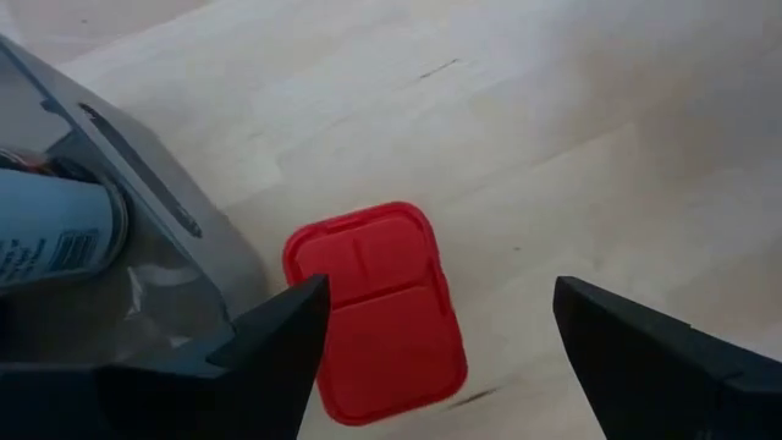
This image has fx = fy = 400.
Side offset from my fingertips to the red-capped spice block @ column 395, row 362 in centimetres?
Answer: The lateral shift required before the jaws line up with the red-capped spice block is 1.0 cm left.
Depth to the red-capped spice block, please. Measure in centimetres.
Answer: The red-capped spice block is at a depth of 12.2 cm.
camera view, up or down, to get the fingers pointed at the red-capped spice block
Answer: Seen from the hand camera, aiming at the red-capped spice block calls for a shift down.
